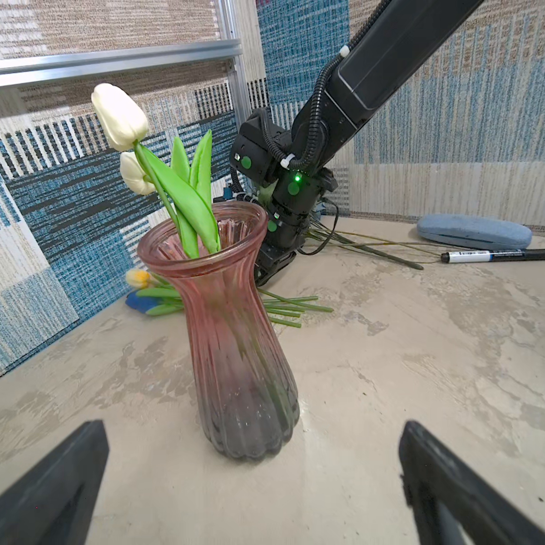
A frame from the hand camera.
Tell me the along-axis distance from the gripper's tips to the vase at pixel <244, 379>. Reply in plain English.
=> Ignoring sideways offset, the vase at pixel <244, 379> is ahead of the fingertips along the gripper's pointing direction by 126 mm.
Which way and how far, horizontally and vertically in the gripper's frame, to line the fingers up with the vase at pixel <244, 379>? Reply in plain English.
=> The alignment correction needed for the vase at pixel <244, 379> in the end effector's frame is 3 mm left and 108 mm down.
